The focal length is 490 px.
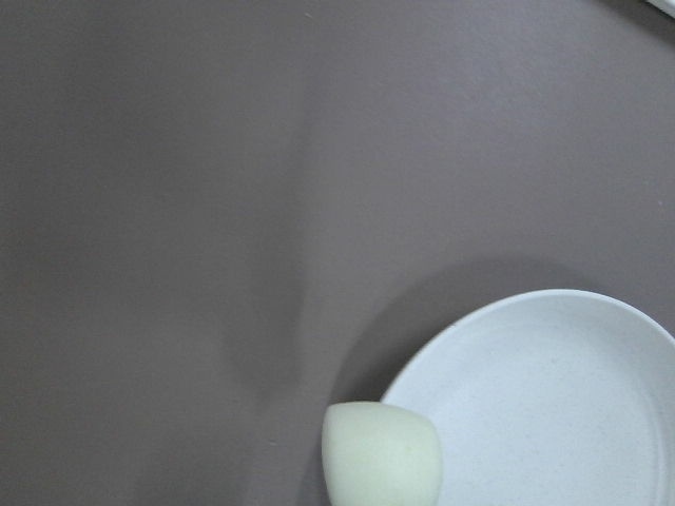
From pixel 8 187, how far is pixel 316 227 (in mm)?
133

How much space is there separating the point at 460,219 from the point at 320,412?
0.382 ft

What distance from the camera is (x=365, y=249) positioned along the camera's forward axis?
237 millimetres

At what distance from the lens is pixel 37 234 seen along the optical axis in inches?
8.27

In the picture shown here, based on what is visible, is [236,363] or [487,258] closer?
[236,363]

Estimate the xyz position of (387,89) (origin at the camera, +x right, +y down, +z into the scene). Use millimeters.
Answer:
(24, -82, 240)

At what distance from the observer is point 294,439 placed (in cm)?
22.7

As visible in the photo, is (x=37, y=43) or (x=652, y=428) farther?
(x=652, y=428)

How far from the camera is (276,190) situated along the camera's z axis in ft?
0.753

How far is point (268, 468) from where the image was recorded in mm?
225

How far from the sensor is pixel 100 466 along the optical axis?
0.212 m

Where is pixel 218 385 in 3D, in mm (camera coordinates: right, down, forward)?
(-54, 58, 222)

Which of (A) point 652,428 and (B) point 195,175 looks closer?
(B) point 195,175

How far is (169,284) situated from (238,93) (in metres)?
0.093

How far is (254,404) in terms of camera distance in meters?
0.225

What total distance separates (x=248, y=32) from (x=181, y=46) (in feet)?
0.102

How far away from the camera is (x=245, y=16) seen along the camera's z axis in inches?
8.99

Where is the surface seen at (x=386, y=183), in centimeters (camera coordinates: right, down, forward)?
(2.4, -3.5, 24.0)

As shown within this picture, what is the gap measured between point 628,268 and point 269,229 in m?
0.194

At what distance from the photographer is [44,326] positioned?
0.210m

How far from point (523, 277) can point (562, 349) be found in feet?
0.133
